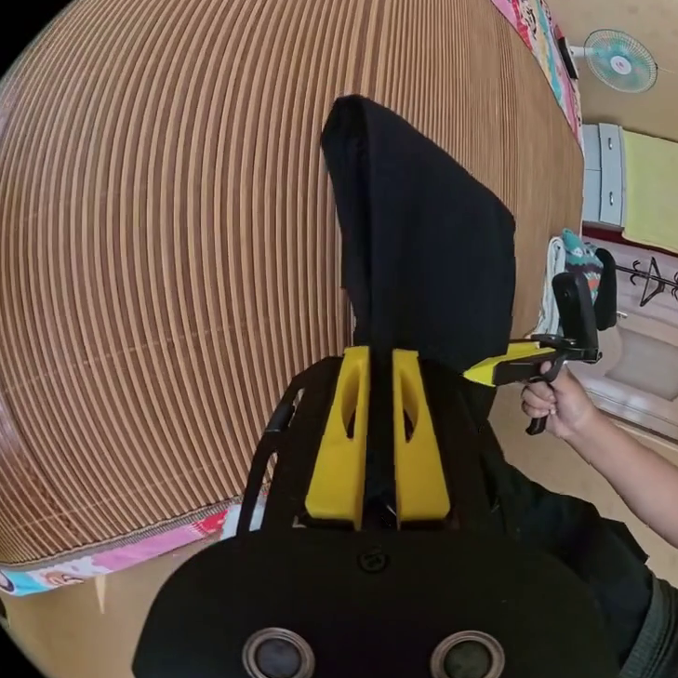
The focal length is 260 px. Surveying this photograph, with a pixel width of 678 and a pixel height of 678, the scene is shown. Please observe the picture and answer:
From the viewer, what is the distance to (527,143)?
0.42 metres

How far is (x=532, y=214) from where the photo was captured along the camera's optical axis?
1.661 ft

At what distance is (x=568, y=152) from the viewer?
622 millimetres

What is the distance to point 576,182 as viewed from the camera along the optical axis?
74.0 cm

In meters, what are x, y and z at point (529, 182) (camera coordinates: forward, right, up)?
(0.462, 0.446, 0.400)

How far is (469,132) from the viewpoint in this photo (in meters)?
0.31

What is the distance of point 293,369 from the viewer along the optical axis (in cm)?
25.9

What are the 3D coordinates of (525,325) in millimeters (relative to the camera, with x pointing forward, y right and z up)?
(673, 575, 49)

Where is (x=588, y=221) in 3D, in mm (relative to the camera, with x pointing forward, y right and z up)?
(1438, 2077, 1084)

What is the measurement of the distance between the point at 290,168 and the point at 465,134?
0.31 metres

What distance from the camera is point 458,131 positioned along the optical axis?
29.8cm

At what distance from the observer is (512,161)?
15.70 inches

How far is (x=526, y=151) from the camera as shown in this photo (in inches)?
16.63
